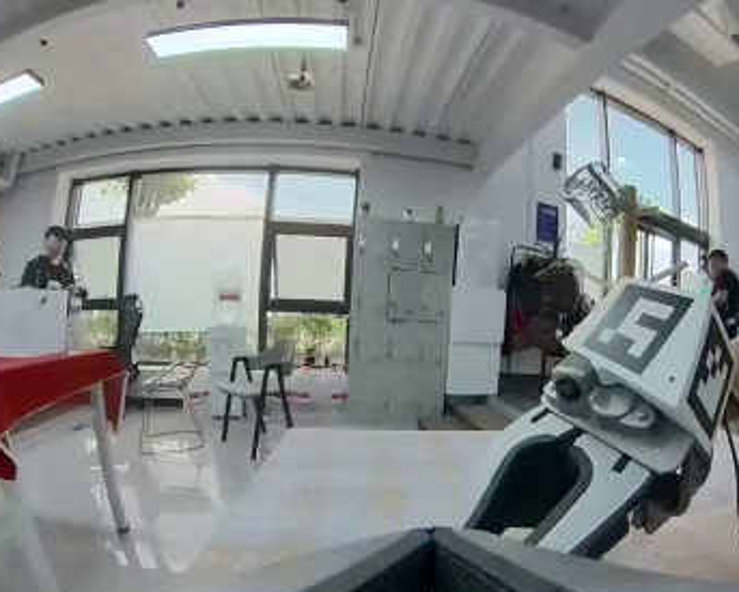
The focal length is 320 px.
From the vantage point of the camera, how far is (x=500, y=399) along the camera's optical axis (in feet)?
8.85

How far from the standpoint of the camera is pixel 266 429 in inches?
98.40

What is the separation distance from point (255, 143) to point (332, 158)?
799 millimetres

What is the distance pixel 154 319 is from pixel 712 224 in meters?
8.50

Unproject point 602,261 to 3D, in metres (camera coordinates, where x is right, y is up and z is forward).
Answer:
(3.149, 0.611, 3.866)

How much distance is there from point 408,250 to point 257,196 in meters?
1.84

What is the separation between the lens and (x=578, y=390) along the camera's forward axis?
15.7cm

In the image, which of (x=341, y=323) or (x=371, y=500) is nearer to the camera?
(x=371, y=500)

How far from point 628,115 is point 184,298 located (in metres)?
6.75

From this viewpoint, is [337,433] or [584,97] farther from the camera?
[584,97]

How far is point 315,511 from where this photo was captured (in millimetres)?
238

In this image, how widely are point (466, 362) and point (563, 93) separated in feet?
7.62

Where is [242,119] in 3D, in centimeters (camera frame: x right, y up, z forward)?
(-130.7, 181.9, 323.0)

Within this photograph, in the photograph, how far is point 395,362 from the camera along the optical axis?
112.12 inches

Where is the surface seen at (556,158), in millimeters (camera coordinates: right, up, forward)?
(2217, 1808, 3607)

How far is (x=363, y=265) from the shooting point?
2.89 metres

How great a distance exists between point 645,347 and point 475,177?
3772 mm

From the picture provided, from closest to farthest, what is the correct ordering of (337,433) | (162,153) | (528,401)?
(337,433)
(528,401)
(162,153)

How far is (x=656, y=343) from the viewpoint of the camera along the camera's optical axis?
4.95 inches

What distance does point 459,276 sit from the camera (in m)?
2.92

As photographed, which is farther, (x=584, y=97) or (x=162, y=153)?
(x=584, y=97)

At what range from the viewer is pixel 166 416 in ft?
8.80

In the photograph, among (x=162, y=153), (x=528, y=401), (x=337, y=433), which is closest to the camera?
(x=337, y=433)
